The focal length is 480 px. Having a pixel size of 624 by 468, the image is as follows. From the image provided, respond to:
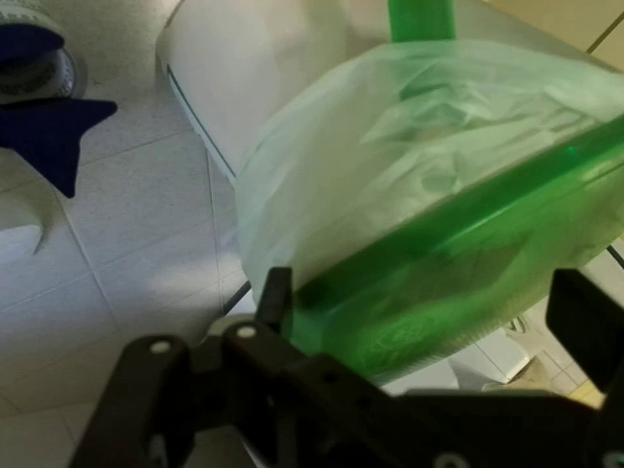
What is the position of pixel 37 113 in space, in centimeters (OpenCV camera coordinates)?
(-12.0, -5.3, 21.3)

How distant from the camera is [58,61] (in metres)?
0.215

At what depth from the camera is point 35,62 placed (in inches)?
8.46

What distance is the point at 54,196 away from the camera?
0.313 metres

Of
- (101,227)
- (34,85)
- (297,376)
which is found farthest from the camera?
(101,227)

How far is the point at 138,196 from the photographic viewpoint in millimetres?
355

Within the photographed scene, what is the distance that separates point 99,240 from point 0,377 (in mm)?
165

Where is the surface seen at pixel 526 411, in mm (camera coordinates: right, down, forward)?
(41, 34, 89)

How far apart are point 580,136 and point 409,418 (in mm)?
120

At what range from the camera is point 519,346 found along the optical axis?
1.305 ft

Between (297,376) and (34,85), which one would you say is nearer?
(297,376)

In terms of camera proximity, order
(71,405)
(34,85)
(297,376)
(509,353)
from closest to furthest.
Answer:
(297,376) → (34,85) → (509,353) → (71,405)

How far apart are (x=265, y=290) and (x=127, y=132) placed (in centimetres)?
21.8

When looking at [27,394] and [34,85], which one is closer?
[34,85]

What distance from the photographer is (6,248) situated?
1.035ft

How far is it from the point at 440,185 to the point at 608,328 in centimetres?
6.1

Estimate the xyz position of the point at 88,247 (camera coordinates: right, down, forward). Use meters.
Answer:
(-0.166, 0.010, 0.361)

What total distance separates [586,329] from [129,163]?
0.957 feet

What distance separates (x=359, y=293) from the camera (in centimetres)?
14.2

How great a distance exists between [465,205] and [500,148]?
0.023 metres

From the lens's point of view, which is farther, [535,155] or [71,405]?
[71,405]

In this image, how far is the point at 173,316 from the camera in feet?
1.648

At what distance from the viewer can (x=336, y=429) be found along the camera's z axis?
8.0 cm
